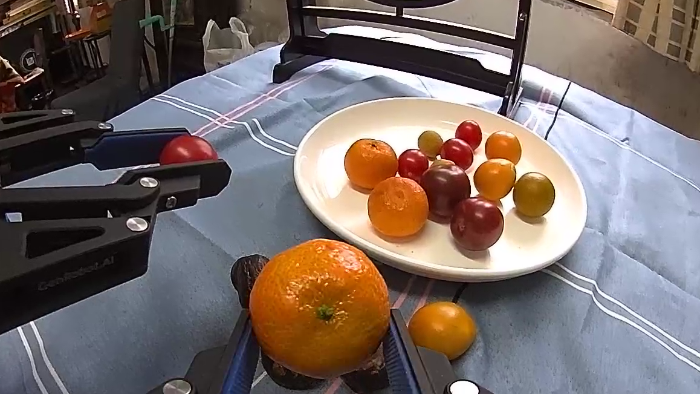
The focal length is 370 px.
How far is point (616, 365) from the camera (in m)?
0.177
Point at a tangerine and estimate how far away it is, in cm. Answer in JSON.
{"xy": [318, 300], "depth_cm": 10.0}
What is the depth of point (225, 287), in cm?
25.4
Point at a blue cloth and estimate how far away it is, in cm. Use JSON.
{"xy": [613, 336], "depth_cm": 19.5}
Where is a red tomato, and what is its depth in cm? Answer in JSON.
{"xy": [187, 147], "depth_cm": 16.4}
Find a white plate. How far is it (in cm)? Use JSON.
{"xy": [529, 246], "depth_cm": 25.5}
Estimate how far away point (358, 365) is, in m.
0.106
